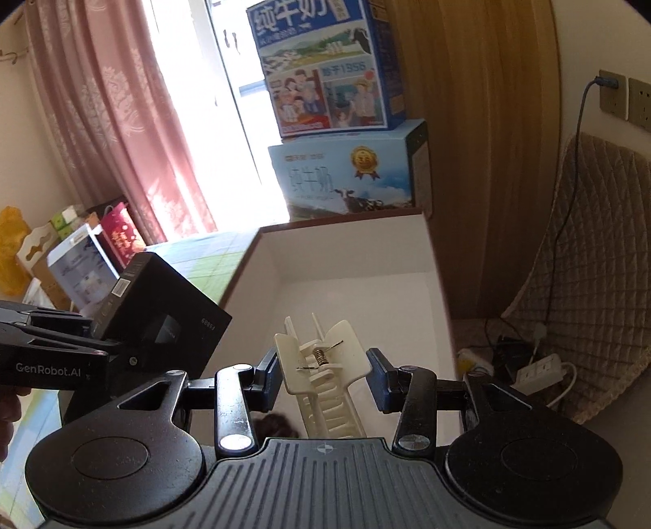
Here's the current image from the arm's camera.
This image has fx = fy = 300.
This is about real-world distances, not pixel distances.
The distance from the spot at pixel (167, 285) to the spot at pixel (112, 347) is two inches.
Of the spot at pixel (167, 285) and the spot at pixel (315, 370), the one in front from the camera's view is the spot at pixel (315, 370).
When the spot at pixel (402, 143) and the spot at pixel (112, 347) are compared by camera distance, the farther is the spot at pixel (402, 143).
